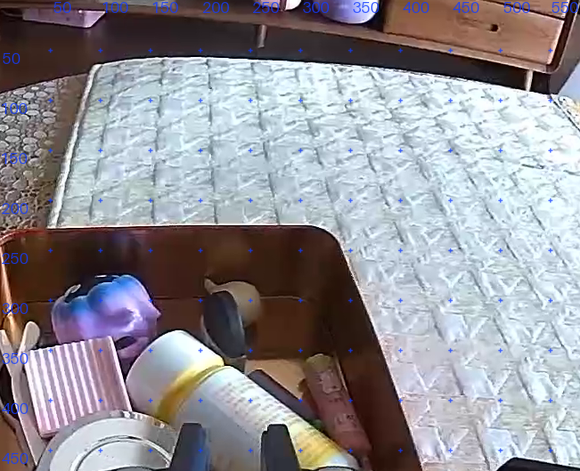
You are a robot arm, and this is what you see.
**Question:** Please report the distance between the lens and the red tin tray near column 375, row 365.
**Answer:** Approximately 31 centimeters

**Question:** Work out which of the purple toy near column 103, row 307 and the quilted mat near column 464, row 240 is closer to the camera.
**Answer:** The purple toy

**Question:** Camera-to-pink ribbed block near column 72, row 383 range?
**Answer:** Approximately 28 centimeters

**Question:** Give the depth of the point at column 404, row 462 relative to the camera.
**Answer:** Approximately 27 centimeters

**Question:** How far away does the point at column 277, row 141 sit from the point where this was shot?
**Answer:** Approximately 56 centimeters

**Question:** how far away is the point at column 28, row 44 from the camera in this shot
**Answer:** Approximately 180 centimeters

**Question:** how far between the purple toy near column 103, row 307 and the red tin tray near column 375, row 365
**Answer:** Approximately 13 centimeters

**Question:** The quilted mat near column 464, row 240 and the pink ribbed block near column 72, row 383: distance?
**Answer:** Approximately 31 centimeters

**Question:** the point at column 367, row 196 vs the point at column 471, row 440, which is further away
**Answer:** The point at column 367, row 196

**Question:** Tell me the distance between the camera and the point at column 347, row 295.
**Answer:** Approximately 34 centimeters

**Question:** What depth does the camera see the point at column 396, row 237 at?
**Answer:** Approximately 48 centimeters

